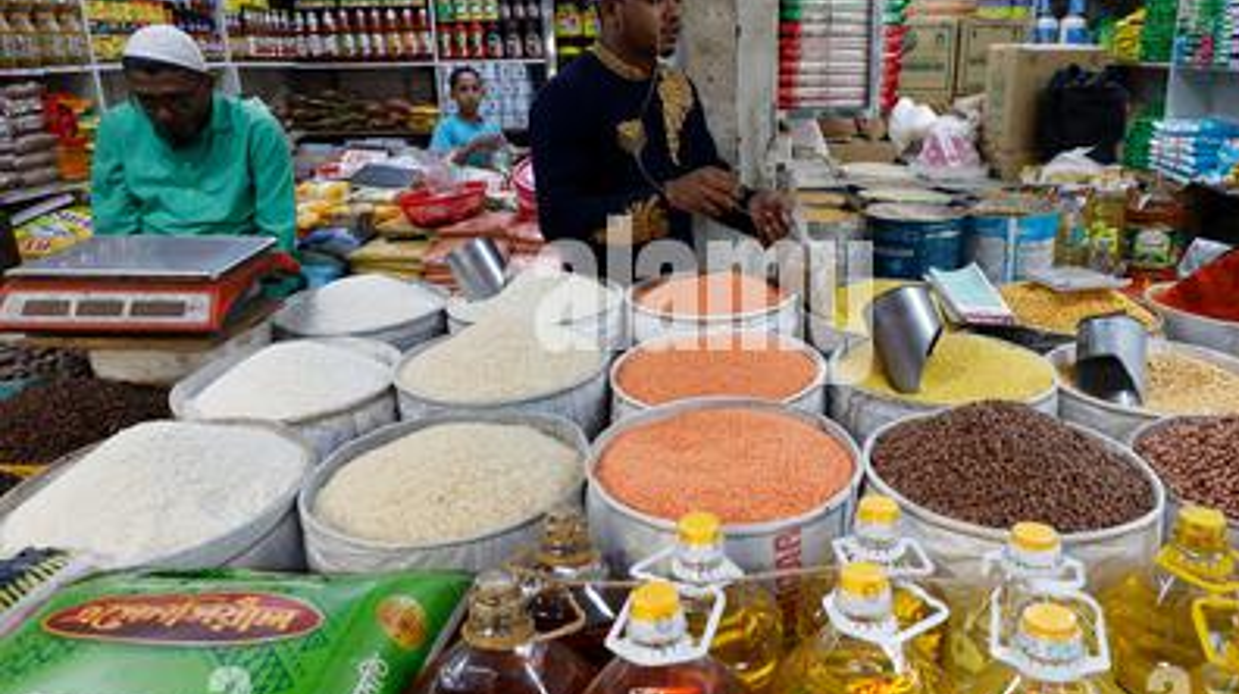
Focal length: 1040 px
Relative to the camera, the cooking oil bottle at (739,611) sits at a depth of 1.2 m.
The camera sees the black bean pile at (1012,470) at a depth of 1.4 m.
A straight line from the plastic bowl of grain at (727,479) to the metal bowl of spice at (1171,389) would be 0.9 m long.
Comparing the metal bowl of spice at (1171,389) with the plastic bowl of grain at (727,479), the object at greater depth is the metal bowl of spice.
